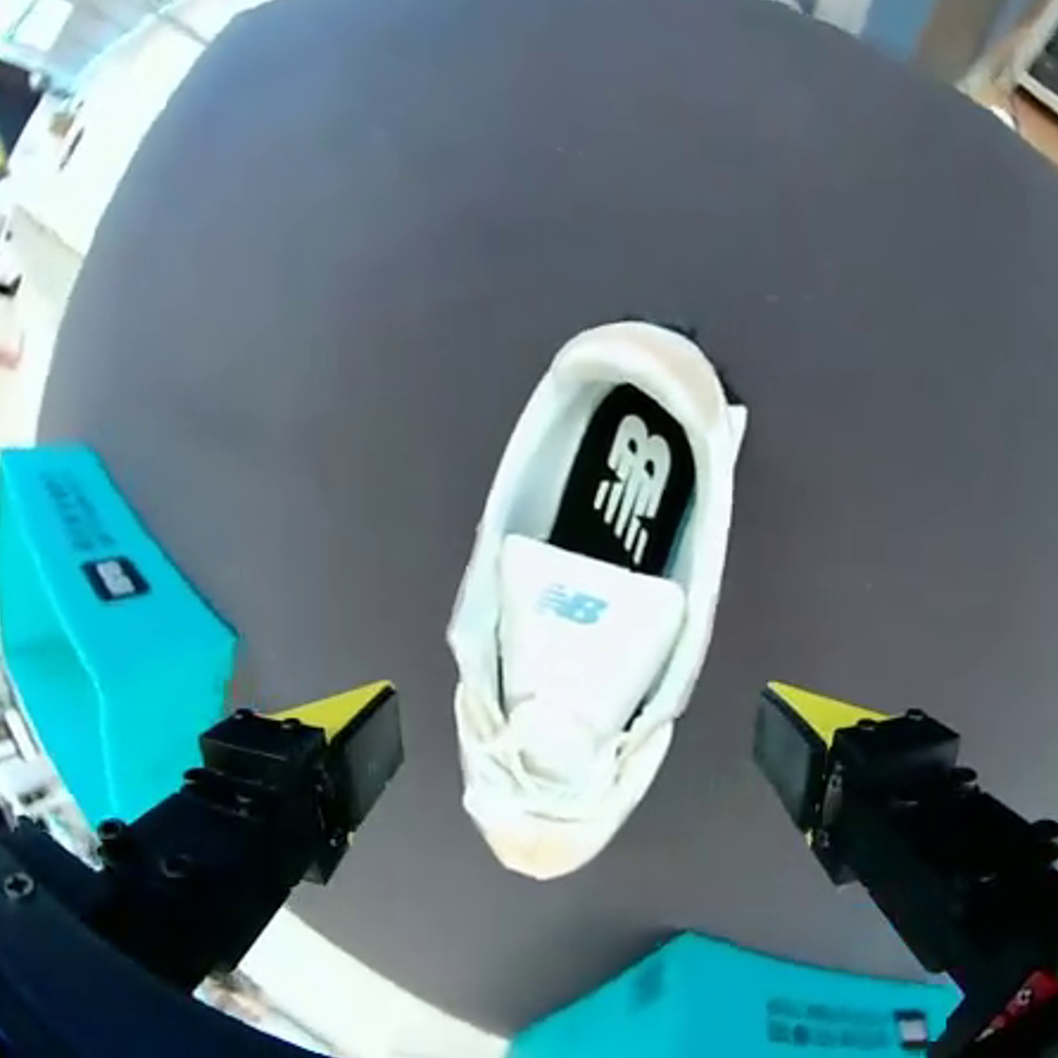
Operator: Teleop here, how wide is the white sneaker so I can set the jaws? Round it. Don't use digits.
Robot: Four inches.
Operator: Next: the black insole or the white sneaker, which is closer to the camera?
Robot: The white sneaker.
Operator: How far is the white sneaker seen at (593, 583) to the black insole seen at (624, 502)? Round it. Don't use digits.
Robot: Two inches.
